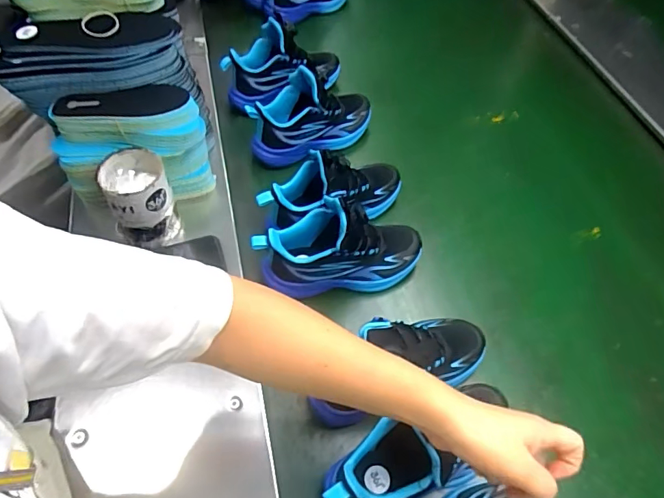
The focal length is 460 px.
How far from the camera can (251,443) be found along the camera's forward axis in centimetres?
53.0

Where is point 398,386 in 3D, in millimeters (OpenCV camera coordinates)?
(47, 97, 324)

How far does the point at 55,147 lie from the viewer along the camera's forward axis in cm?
64.1

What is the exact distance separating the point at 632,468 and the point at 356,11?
3.498 feet

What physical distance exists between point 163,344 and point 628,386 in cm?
58.5

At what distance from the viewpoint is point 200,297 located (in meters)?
0.30

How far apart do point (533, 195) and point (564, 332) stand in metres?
0.25

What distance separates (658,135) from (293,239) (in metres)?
0.77

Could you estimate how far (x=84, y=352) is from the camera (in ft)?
0.83

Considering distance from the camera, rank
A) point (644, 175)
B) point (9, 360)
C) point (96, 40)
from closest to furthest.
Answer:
point (9, 360), point (96, 40), point (644, 175)

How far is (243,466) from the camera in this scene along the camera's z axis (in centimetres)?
52.3

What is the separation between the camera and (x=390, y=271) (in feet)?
2.11

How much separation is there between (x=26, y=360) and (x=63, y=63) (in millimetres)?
513

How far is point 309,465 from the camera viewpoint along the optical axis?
20.92 inches

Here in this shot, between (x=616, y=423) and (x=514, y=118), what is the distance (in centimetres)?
57.4

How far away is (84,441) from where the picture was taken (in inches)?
20.51

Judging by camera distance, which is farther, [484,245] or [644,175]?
[644,175]

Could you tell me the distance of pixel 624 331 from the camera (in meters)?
0.63

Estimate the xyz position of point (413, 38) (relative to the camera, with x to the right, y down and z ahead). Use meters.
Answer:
(0.209, -0.541, 1.181)

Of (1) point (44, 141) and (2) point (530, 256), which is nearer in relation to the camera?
(2) point (530, 256)

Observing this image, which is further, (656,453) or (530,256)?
(530,256)

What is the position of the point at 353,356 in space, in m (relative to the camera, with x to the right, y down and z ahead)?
(0.015, 0.077, 0.327)

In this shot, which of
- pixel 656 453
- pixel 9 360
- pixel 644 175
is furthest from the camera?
pixel 644 175
